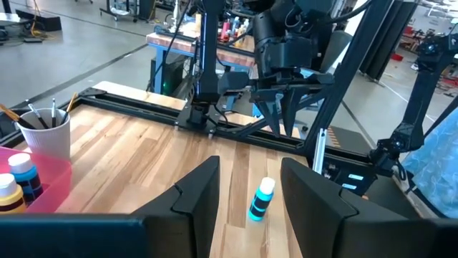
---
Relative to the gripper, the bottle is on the left.
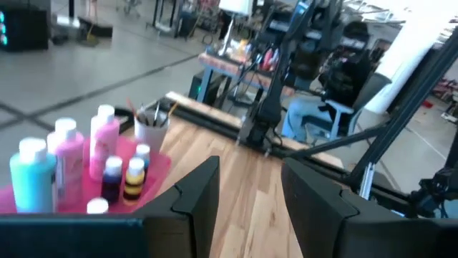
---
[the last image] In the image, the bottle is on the left.
